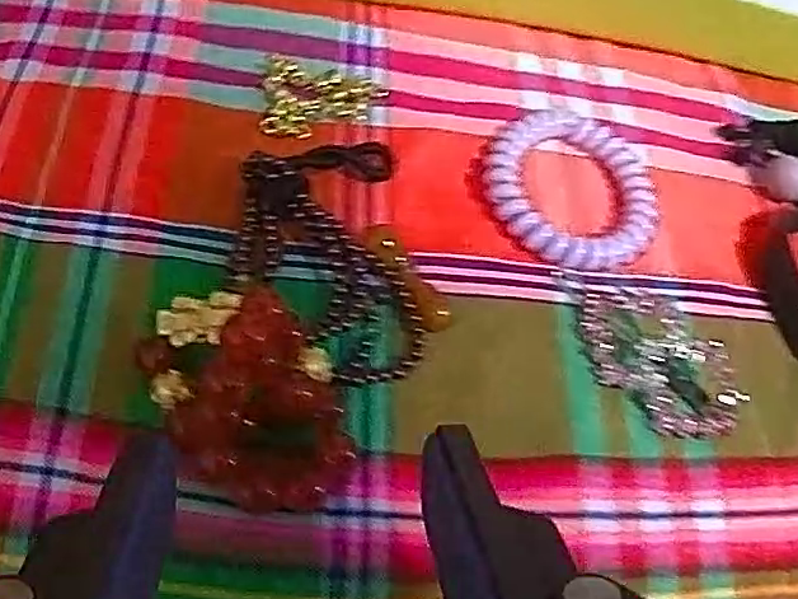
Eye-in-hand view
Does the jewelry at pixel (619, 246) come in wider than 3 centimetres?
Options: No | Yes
Yes
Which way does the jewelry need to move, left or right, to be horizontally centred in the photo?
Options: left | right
left
